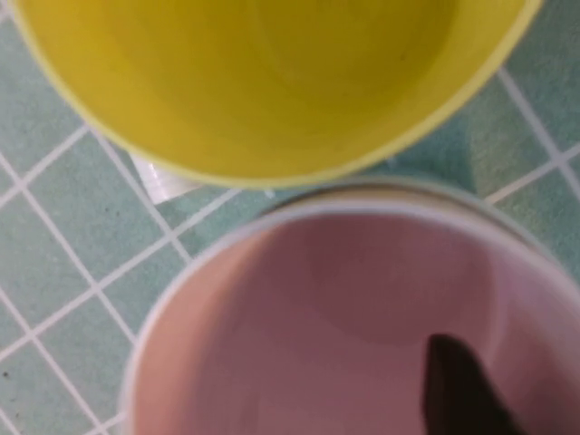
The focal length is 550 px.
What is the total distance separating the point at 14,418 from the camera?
0.829ft

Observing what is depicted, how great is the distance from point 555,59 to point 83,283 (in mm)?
189

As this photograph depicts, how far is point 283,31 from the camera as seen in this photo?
170mm

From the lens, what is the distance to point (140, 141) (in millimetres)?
88

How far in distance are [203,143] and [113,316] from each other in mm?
152

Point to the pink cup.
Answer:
[344,308]

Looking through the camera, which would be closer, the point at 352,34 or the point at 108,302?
the point at 352,34

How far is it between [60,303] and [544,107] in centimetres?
19.7

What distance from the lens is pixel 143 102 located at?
0.100m

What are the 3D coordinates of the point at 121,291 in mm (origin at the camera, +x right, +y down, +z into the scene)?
(-65, 27, 223)

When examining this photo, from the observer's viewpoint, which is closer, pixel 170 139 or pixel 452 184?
pixel 170 139

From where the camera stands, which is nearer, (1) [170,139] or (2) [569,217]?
(1) [170,139]

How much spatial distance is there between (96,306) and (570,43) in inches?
7.69

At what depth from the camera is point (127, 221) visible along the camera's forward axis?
0.214 m

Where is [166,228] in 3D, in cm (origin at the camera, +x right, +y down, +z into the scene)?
(-4.5, 0.1, 21.1)

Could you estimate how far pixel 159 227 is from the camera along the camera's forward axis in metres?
0.211

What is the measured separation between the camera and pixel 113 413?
23.8 cm

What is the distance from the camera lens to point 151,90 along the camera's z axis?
0.107 meters
